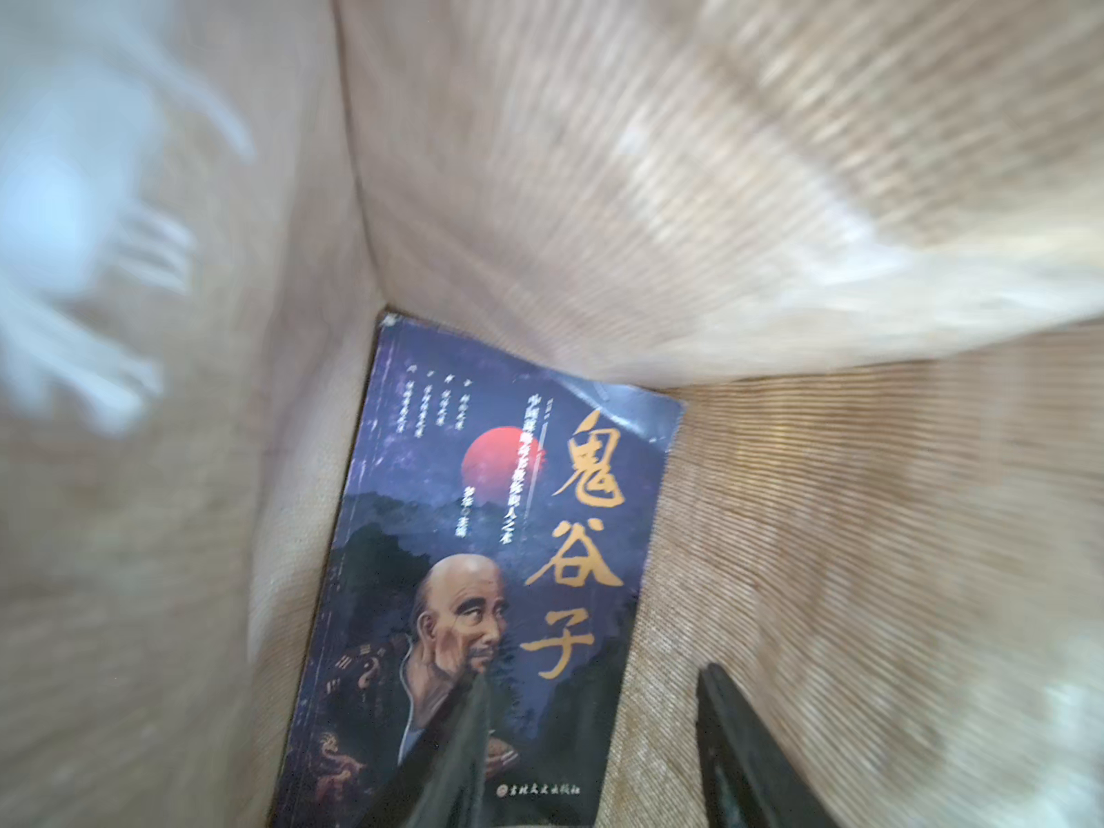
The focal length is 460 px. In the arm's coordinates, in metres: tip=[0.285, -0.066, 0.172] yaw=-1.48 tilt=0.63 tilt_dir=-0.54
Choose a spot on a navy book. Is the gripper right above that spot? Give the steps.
Navy book: pixel (491, 539)
Going straight down, the gripper lands at: (485, 550)
Gap right in the picture ≈ 0.002 m
Gap up in the picture ≈ 0.005 m
Picture right, in the arm's axes = (cos(yaw), sin(yaw)) = (cos(-1.48), sin(-1.48)) = (0.091, -0.996)
Picture up, in the arm's axes = (-sin(yaw), cos(yaw)) = (0.996, 0.091)
Move = gap right × picture right + gap up × picture up = 0.002 × (0.091, -0.996) + 0.005 × (0.996, 0.091) = (0.005, -0.002) m
Target = tip + move = (0.285, -0.066) + (0.005, -0.002) = (0.290, -0.068) m
Length of the move = √(0.005² + (-0.002)²) = 0.005 m
Lined up (within 0.02 m)? 0.005 < 0.02, so yes
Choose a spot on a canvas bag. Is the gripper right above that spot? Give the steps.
Canvas bag: pixel (684, 196)
Going straight down, the gripper lands at: (485, 550)
Gap right in the picture ≈ -0.003 m
Gap up in the picture ≈ 0.078 m
Picture right, in the arm's axes = (cos(yaw), sin(yaw)) = (cos(-1.48), sin(-1.48)) = (0.091, -0.996)
Picture up, in the arm's axes = (-sin(yaw), cos(yaw)) = (0.996, 0.091)
Move = gap right × picture right + gap up × picture up = -0.003 × (0.091, -0.996) + 0.078 × (0.996, 0.091) = (0.077, 0.010) m
Target = tip + move = (0.285, -0.066) + (0.077, 0.010) = (0.362, -0.056) m
Length of the move = √(0.077² + 0.010²) = 0.078 m
Lined up (within 0.02 m)? 0.078 ≥ 0.02, so no
